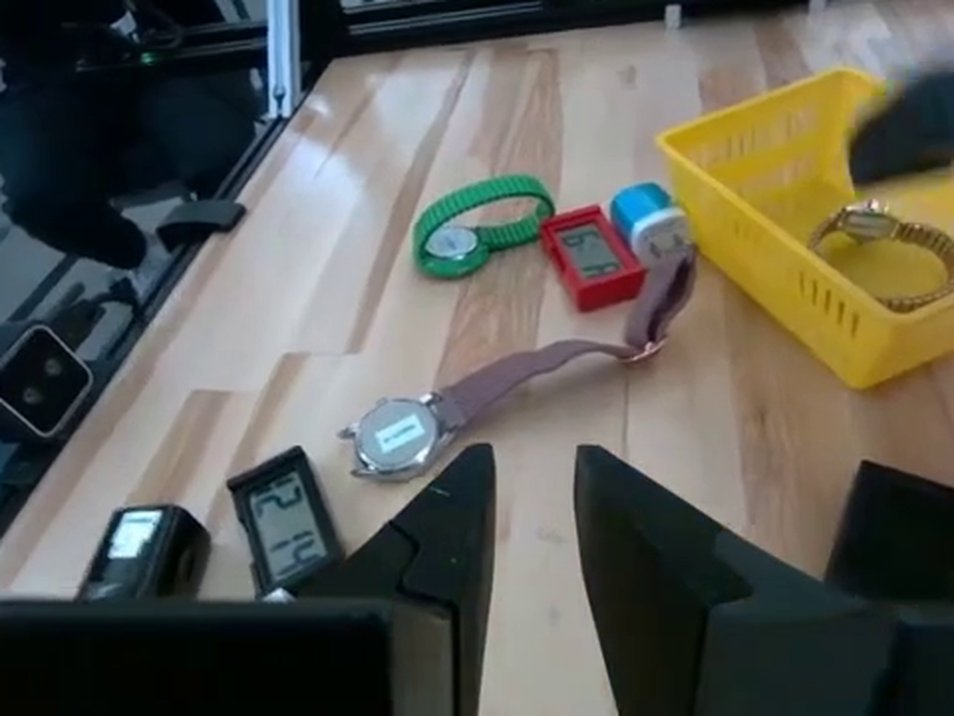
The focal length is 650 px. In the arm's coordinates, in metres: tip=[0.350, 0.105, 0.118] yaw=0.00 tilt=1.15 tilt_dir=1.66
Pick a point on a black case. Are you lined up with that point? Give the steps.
Black case: at (903, 528)
Going straight down, the gripper lands at: (588, 710)
Error right in the picture ≈ 0.107 m
Error up in the picture ≈ 0.043 m
Picture right, in the arm's axes = (cos(yaw), sin(yaw)) = (cos(0.00), sin(0.00)) = (1.000, 0.000)
Picture up, in the arm's axes = (-sin(yaw), cos(yaw)) = (0.000, 1.000)
Move = error right × picture right + error up × picture up = 0.107 × (1.000, 0.000) + 0.043 × (0.000, 1.000) = (0.107, 0.043) m
Target = tip + move = (0.350, 0.105) + (0.107, 0.043) = (0.457, 0.148) m
Length of the move = √(0.107² + 0.043²) = 0.115 m
Lined up (within 0.02 m)? 0.115 ≥ 0.02, so no
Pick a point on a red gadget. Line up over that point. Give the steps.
Red gadget: at (587, 253)
Going straight down, the gripper lands at: (588, 710)
Error right in the picture ≈ 0.026 m
Error up in the picture ≈ 0.209 m
Picture right, in the arm's axes = (cos(yaw), sin(yaw)) = (cos(0.00), sin(0.00)) = (1.000, 0.000)
Picture up, in the arm's axes = (-sin(yaw), cos(yaw)) = (0.000, 1.000)
Move = error right × picture right + error up × picture up = 0.026 × (1.000, 0.000) + 0.209 × (0.000, 1.000) = (0.026, 0.209) m
Target = tip + move = (0.350, 0.105) + (0.026, 0.209) = (0.376, 0.314) m
Length of the move = √(0.026² + 0.209²) = 0.211 m
Already lined up (within 0.02 m)? 0.211 ≥ 0.02, so no
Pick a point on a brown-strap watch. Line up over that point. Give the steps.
Brown-strap watch: at (493, 388)
Going straight down, the gripper lands at: (588, 710)
Error right in the picture ≈ -0.025 m
Error up in the picture ≈ 0.124 m
Picture right, in the arm's axes = (cos(yaw), sin(yaw)) = (cos(0.00), sin(0.00)) = (1.000, 0.000)
Picture up, in the arm's axes = (-sin(yaw), cos(yaw)) = (0.000, 1.000)
Move = error right × picture right + error up × picture up = -0.025 × (1.000, 0.000) + 0.124 × (0.000, 1.000) = (-0.025, 0.124) m
Target = tip + move = (0.350, 0.105) + (-0.025, 0.124) = (0.325, 0.229) m
Length of the move = √((-0.025)² + 0.124²) = 0.126 m
Already lined up (within 0.02 m)? 0.126 ≥ 0.02, so no
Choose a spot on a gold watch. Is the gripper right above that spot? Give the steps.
Gold watch: at (881, 251)
Going straight down, the gripper lands at: (588, 710)
Error right in the picture ≈ 0.163 m
Error up in the picture ≈ 0.189 m
Picture right, in the arm's axes = (cos(yaw), sin(yaw)) = (cos(0.00), sin(0.00)) = (1.000, 0.000)
Picture up, in the arm's axes = (-sin(yaw), cos(yaw)) = (0.000, 1.000)
Move = error right × picture right + error up × picture up = 0.163 × (1.000, 0.000) + 0.189 × (0.000, 1.000) = (0.163, 0.189) m
Target = tip + move = (0.350, 0.105) + (0.163, 0.189) = (0.513, 0.294) m
Length of the move = √(0.163² + 0.189²) = 0.250 m
Lined up (within 0.02 m)? 0.250 ≥ 0.02, so no
